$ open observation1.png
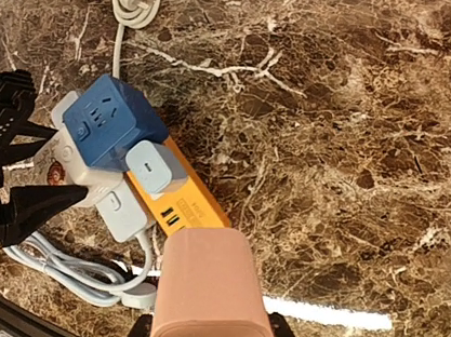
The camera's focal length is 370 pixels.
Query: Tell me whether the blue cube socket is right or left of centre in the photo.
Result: left
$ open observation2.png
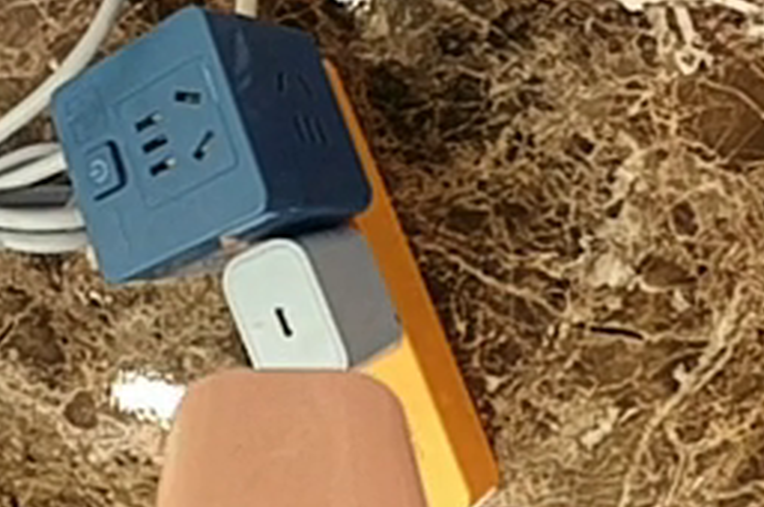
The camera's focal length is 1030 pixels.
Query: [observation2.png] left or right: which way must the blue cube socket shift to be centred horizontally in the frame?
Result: right
